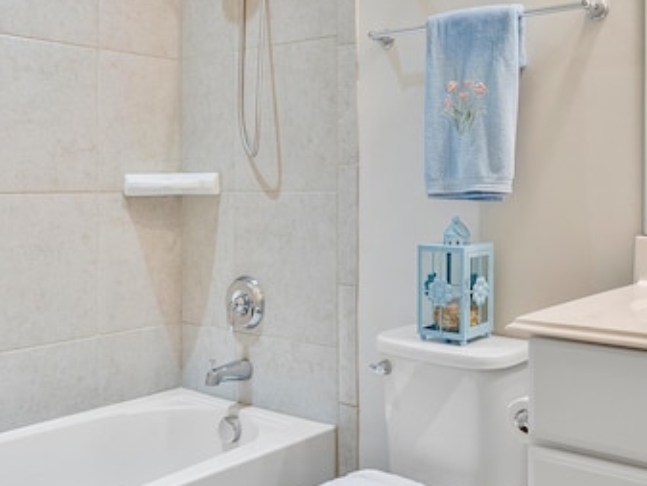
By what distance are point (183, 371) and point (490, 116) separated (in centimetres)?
145

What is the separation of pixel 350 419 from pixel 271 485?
27cm

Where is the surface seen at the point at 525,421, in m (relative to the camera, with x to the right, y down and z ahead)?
(0.44, 0.38, 1.56)

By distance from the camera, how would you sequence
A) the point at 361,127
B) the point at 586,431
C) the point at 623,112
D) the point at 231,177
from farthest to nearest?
the point at 231,177 > the point at 361,127 > the point at 623,112 > the point at 586,431

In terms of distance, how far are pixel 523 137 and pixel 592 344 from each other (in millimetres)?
729

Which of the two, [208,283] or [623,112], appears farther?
[208,283]

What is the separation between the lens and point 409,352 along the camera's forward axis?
1.65 metres

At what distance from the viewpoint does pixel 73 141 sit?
2.23 metres

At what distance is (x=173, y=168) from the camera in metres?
2.47

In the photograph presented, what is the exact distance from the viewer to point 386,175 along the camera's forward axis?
1.92m

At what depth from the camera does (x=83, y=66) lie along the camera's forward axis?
223cm

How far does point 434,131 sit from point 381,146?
306 millimetres

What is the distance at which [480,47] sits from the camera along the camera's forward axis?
5.13 feet

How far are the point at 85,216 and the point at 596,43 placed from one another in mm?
1539

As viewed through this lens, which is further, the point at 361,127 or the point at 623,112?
the point at 361,127

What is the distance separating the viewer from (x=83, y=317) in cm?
228

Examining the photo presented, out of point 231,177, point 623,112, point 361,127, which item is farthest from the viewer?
point 231,177

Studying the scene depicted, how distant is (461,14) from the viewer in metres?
1.59

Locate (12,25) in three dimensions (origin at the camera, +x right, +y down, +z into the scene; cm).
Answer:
(-84, -60, 208)

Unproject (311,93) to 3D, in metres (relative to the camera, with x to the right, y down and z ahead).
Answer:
(-0.03, -0.43, 2.08)

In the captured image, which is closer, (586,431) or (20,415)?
(586,431)

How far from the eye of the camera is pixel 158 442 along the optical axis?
7.54 ft

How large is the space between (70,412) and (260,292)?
0.64 m
